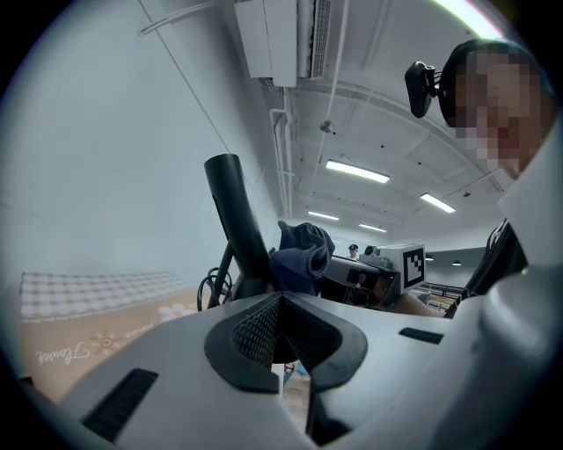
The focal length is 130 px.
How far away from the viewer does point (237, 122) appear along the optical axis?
1404 mm

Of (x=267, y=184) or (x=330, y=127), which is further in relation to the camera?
(x=267, y=184)

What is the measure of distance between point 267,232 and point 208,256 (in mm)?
2833

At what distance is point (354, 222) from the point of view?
5.272 m

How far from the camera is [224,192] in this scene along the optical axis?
140mm

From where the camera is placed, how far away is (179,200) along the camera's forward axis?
0.952 meters

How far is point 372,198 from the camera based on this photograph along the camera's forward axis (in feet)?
13.601

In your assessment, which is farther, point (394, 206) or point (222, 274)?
point (394, 206)

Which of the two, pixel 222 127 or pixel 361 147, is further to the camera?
pixel 361 147

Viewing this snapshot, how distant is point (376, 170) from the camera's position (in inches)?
113.33

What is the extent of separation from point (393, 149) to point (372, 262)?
132.71 inches

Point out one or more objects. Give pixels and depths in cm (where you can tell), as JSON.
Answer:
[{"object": "lamp", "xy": [235, 220], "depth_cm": 14.6}, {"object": "cloth", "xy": [303, 250]}]

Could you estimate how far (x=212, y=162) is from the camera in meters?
0.133

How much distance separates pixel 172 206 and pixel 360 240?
6.068 metres

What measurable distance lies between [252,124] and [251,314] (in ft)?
7.909

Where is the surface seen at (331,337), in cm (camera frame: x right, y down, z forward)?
(3.0, 6.7, 6.4)

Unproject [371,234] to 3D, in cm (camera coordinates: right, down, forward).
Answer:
(391.7, 31.4, 510.6)

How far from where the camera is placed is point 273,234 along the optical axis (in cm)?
524.5
